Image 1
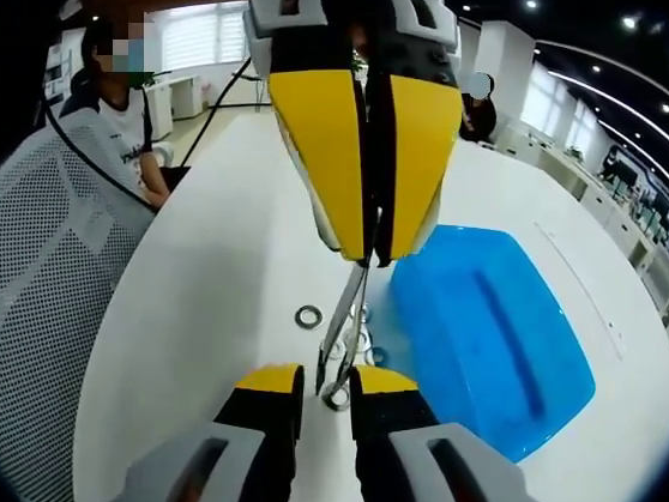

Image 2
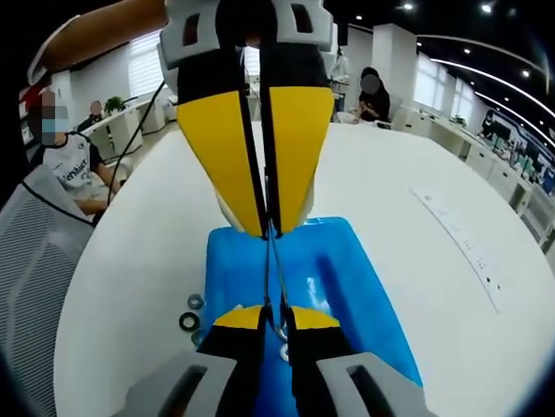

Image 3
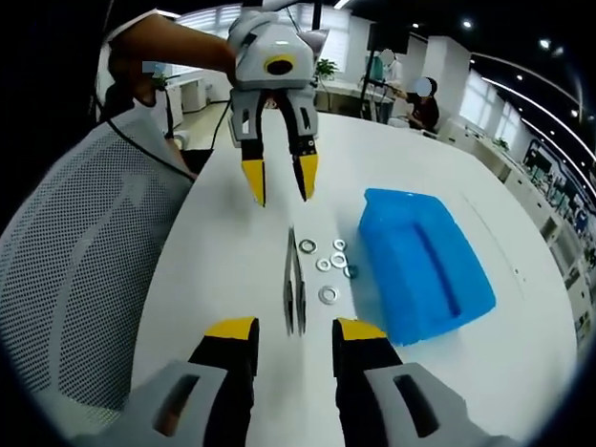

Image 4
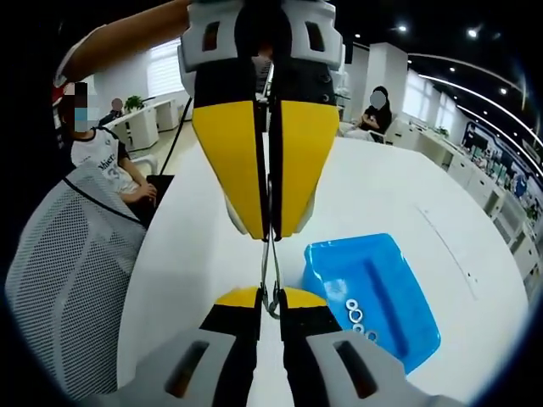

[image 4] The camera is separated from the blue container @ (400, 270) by seventeen centimetres.
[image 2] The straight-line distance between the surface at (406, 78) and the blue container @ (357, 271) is four hundred eighty-one centimetres.
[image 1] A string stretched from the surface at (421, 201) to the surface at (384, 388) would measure seven centimetres.
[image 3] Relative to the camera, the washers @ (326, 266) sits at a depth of twenty centimetres.
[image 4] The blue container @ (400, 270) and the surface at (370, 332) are eight centimetres apart.
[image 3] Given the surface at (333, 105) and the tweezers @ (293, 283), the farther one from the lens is the surface at (333, 105).
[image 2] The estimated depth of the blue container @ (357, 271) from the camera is fourteen centimetres.
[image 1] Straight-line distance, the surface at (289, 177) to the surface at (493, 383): thirty-one centimetres.
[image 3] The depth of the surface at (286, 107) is twenty centimetres.
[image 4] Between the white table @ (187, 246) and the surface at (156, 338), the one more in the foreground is the surface at (156, 338).
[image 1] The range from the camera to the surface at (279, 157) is thirty-seven centimetres.
